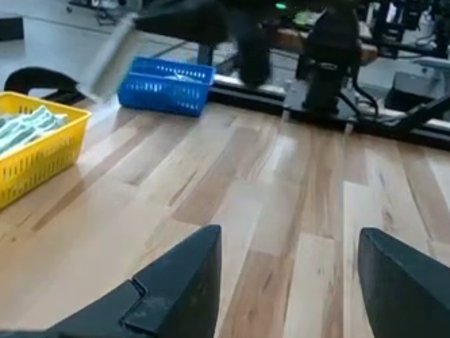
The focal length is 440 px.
- What is the lateral distance, with direction, from the gripper tips to the yellow bin seen at [25, 168]?
- 8.8 in left
- From the camera, how far is the yellow bin seen at [25, 168]?
- About 15.8 in
